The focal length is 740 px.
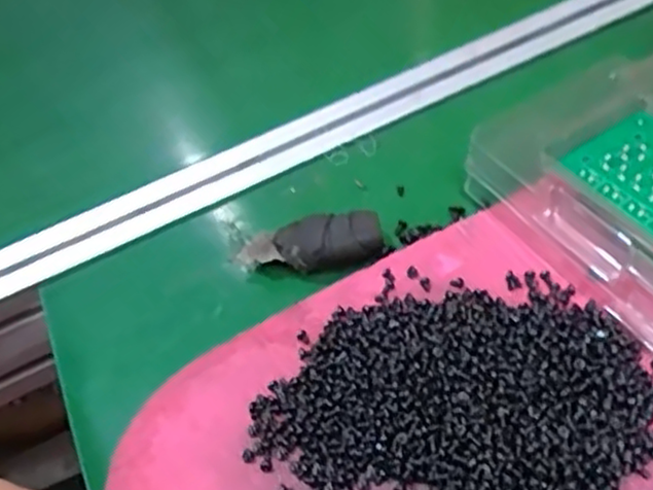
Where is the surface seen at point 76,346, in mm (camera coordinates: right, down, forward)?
(-130, 53, 381)

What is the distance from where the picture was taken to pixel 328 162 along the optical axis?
42.8 centimetres

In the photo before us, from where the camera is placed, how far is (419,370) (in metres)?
0.30

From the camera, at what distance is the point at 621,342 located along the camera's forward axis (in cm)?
31.3

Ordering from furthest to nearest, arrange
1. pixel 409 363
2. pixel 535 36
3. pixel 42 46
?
pixel 42 46 > pixel 535 36 > pixel 409 363

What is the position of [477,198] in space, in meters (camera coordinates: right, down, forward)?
(0.081, -0.025, 0.399)

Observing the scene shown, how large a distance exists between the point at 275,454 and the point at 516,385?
4.04 inches

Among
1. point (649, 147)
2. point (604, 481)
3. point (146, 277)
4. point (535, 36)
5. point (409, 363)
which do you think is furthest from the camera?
point (535, 36)

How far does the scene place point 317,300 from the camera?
1.180 feet

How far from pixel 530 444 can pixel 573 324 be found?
0.06m

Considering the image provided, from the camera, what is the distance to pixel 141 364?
371 mm

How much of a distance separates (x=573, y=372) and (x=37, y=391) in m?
0.33

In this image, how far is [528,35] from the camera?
0.49 m

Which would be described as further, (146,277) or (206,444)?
(146,277)

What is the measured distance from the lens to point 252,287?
15.47 inches

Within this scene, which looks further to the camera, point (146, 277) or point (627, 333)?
point (146, 277)

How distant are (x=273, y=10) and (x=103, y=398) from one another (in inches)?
34.38

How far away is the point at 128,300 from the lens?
1.291ft

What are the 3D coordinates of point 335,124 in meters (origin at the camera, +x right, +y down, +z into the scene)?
(0.006, -0.076, 0.466)

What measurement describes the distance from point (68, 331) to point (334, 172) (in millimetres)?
169

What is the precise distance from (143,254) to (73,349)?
6.4 centimetres

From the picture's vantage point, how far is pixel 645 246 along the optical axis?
321 millimetres

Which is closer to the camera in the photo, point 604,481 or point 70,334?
point 604,481
